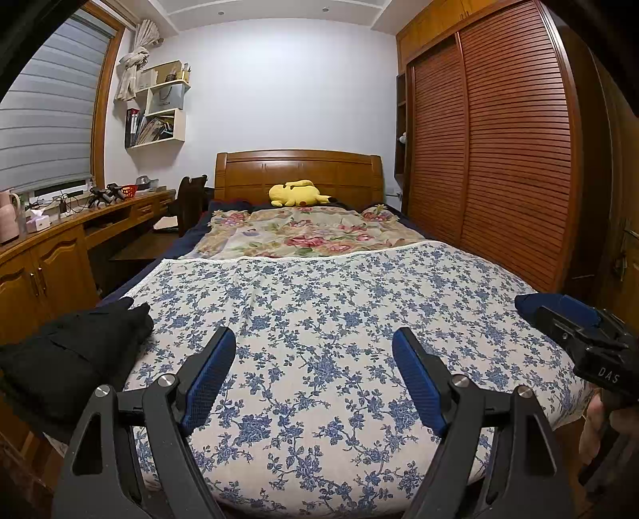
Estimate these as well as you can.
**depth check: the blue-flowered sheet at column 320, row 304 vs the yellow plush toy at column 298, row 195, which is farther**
The yellow plush toy.

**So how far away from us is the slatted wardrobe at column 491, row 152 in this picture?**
83.5 centimetres.

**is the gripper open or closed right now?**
the gripper is open.

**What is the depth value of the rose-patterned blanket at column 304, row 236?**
127.5 centimetres.

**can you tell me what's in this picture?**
it's a bedroom seen past a gripper's blue-padded jaws, with a flower-patterned bed holding a yellow plush toy, a wooden desk and shelves on the left, a slatted wooden wardrobe on the right, and a hand by another gripper at the right edge.

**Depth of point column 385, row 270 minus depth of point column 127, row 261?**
-27.6 centimetres.

